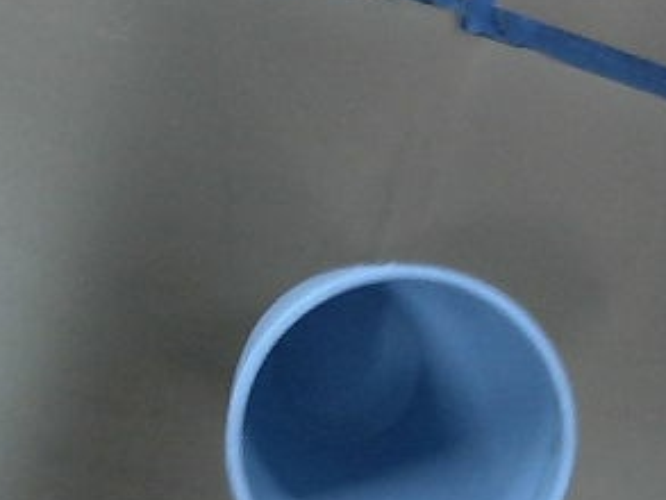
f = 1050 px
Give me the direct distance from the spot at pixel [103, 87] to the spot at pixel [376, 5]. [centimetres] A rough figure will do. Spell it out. Nine centimetres.
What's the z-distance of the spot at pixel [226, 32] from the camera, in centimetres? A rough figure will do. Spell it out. Thirty-two centimetres.
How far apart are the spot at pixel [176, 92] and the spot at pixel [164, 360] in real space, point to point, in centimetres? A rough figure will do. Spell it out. Eight centimetres.
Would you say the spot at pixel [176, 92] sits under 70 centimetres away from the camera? Yes.
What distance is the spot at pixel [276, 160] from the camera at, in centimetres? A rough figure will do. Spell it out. Thirty-three centimetres.
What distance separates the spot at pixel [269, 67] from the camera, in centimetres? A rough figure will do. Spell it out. Thirty-three centimetres.
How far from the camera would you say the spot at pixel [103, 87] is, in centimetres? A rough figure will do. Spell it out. Thirty-two centimetres.
